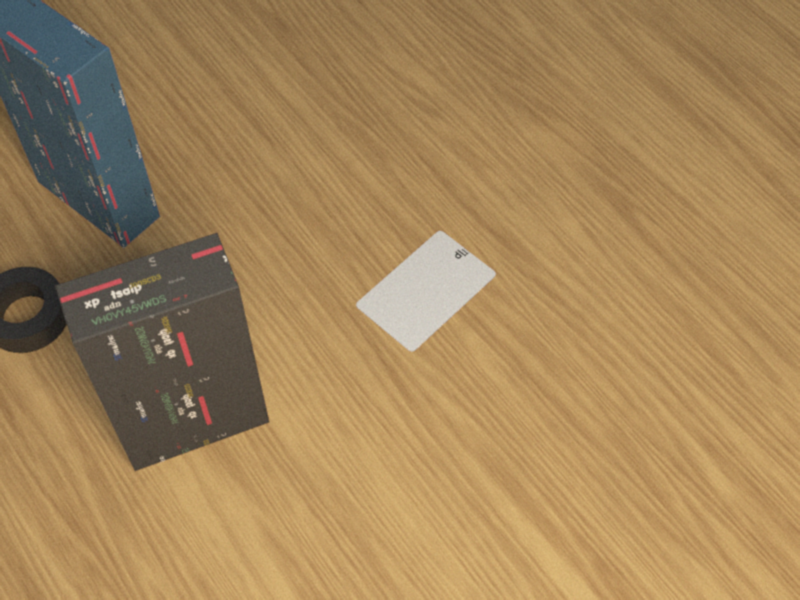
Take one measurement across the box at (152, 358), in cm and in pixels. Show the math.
Real span ~ 8.9 cm
Endpoints: (91, 379), (247, 327)
Span in the image = sqrt((247 - 91)**2 + (379 - 327)**2) = 164 px
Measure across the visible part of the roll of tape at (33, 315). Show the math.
Real span ~ 5.8 cm
Endpoints: (33, 267), (33, 351)
Span in the image = 351 - 267 = 84 px
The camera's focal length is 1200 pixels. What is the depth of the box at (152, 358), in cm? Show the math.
Depth = focal length * real span / span in the image = 1200 * 8.9 / 164 = 65.1 cm
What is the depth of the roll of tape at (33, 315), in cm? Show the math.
Depth = focal length * real span / span in the image = 1200 * 5.8 / 84 = 82.9 cm
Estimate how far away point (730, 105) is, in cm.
91.2
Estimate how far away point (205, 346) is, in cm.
67.0
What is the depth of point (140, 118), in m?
0.909
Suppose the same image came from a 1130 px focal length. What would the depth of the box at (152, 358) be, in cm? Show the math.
Depth = focal length * real span / span in the image = 1130 * 8.9 / 164 = 61.3 cm
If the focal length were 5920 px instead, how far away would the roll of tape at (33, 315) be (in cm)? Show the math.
Depth = focal length * real span / span in the image = 5920 * 5.8 / 84 = 408.8 cm
